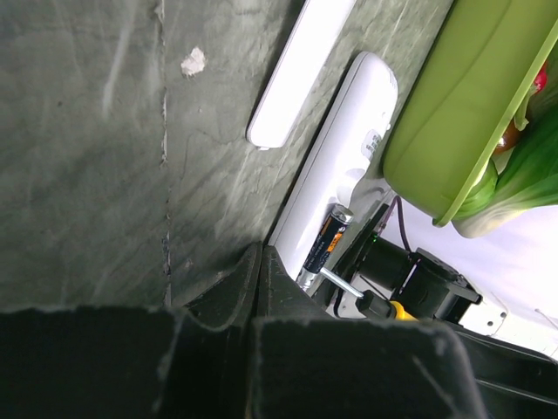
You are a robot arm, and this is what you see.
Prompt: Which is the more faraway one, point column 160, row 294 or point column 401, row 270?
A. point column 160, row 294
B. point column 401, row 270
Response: B.

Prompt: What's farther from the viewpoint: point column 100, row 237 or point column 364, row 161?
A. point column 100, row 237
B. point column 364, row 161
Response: B.

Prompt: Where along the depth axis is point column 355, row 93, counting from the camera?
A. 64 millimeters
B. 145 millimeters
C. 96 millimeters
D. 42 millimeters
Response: B.

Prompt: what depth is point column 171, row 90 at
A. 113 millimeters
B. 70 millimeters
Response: B.

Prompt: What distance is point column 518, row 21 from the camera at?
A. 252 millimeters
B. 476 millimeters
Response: A.

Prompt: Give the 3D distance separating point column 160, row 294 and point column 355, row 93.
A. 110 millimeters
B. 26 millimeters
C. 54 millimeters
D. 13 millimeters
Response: A.

